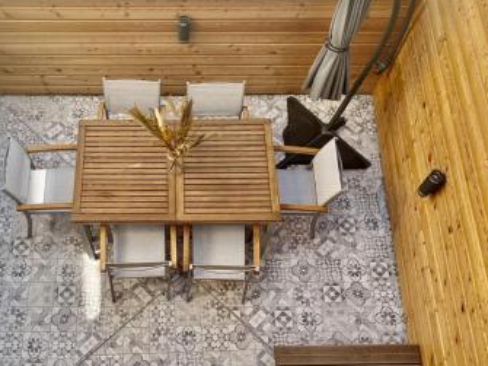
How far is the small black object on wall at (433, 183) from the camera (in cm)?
360.6
